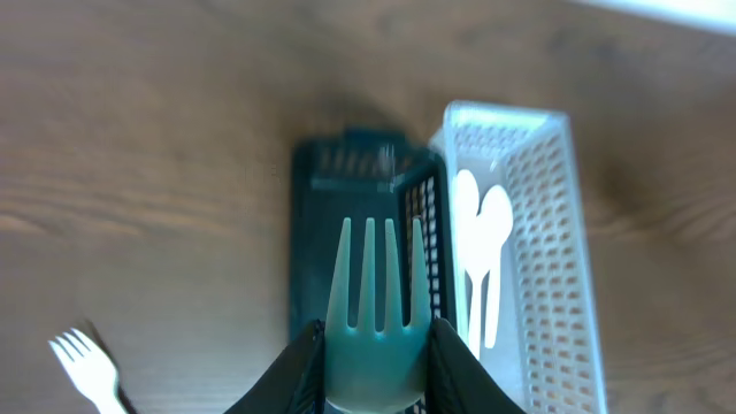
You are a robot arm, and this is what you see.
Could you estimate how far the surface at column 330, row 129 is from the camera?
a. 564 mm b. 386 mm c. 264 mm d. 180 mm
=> b
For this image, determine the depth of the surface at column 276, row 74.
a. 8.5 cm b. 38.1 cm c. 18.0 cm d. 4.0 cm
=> b
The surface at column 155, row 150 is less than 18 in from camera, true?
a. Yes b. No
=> a
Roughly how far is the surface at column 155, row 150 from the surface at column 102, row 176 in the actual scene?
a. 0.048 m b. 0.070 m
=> a
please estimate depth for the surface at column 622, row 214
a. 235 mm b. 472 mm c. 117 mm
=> b
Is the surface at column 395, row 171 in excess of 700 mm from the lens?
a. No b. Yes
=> a
